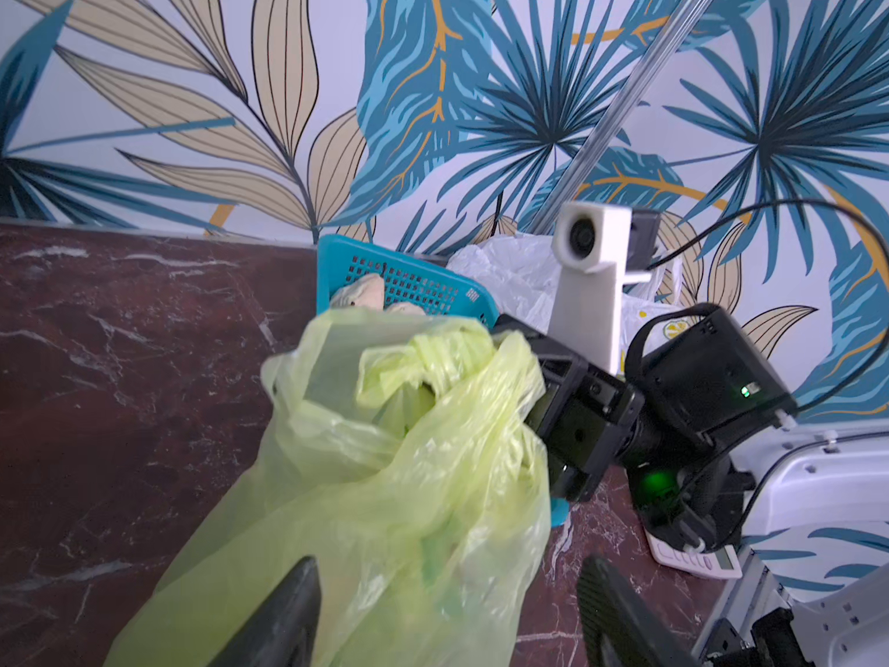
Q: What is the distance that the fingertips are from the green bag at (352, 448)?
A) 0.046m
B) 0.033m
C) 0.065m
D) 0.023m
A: C
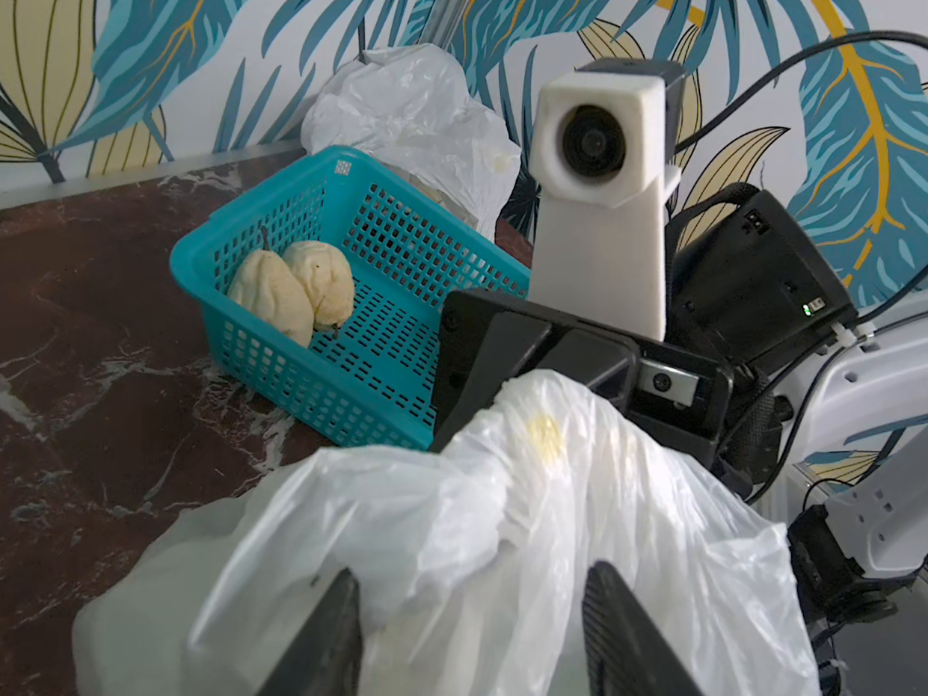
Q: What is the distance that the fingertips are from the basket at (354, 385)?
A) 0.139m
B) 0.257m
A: B
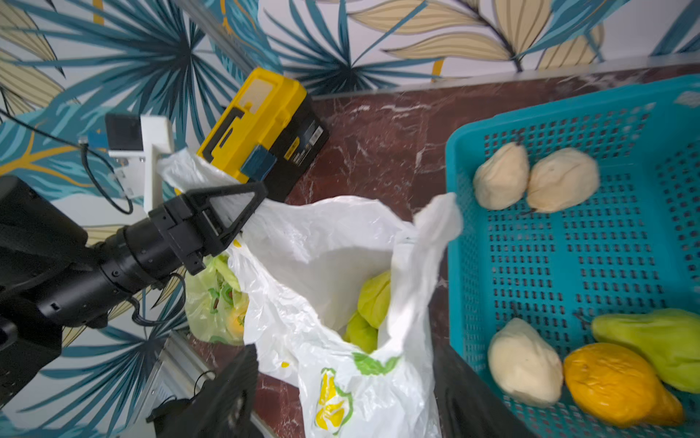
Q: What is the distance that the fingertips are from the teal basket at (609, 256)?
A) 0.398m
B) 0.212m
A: A
